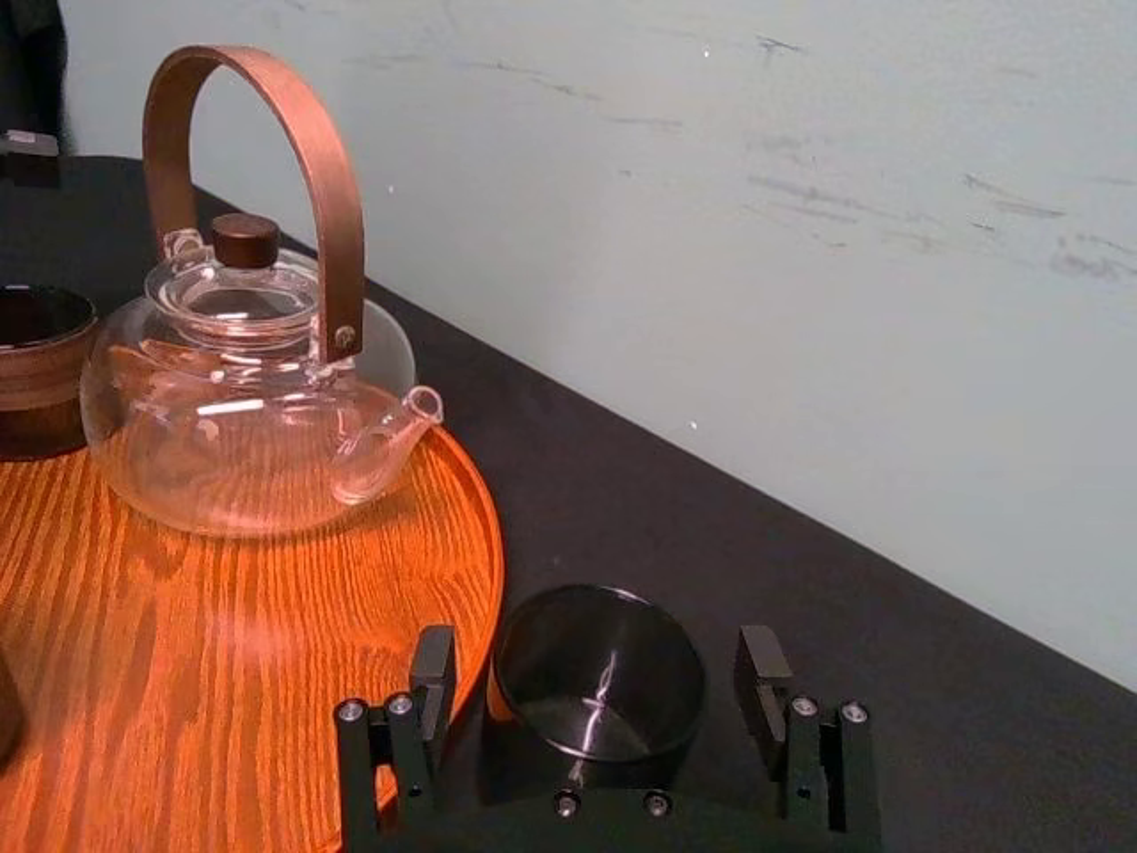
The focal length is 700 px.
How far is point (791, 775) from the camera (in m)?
0.142
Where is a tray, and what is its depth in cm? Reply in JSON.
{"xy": [183, 665], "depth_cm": 24.8}
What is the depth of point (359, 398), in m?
0.290
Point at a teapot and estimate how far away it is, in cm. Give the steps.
Position in the image: (242, 416)
Opposite edges: (145, 114), (305, 528)
Span in the image = sqrt((305 - 145)^2 + (528 - 114)^2) = 444 px
Real span: about 18.6 cm
Depth = focal length * real span / span in the image = 700 * 18.6 / 444 = 29.3 cm
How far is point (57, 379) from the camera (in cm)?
31.1
